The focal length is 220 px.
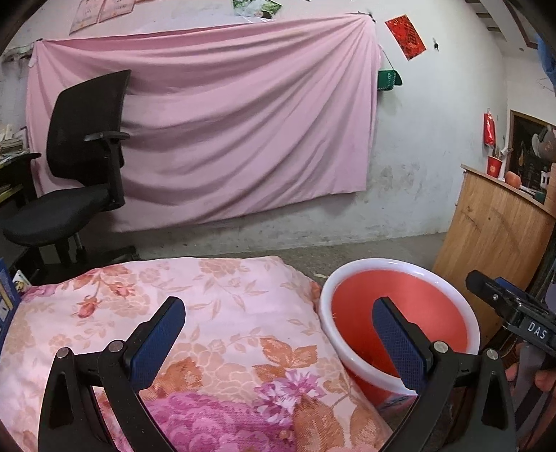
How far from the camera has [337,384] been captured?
6.23 inches

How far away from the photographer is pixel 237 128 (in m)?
0.896

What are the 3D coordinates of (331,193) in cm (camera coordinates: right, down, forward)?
(29.0, -17.5, 116.8)

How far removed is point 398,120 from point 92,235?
188.8cm

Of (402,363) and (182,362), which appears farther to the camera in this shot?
(182,362)

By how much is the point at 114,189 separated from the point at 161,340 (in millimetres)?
722

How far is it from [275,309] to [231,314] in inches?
2.05

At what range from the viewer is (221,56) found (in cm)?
71.9

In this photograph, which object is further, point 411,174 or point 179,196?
point 411,174

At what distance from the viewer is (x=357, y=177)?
44.64 inches

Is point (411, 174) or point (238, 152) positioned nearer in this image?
point (238, 152)

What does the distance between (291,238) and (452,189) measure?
5.413ft

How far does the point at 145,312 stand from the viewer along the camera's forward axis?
22.1cm

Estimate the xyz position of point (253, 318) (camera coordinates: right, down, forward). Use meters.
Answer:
(-0.028, 0.105, 0.236)

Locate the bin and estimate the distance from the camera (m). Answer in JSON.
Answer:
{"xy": [431, 305], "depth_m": 0.322}

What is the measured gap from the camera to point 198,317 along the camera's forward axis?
23.4 centimetres

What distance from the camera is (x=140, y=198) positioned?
2.821 feet

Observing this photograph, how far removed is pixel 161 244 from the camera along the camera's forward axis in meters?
1.051
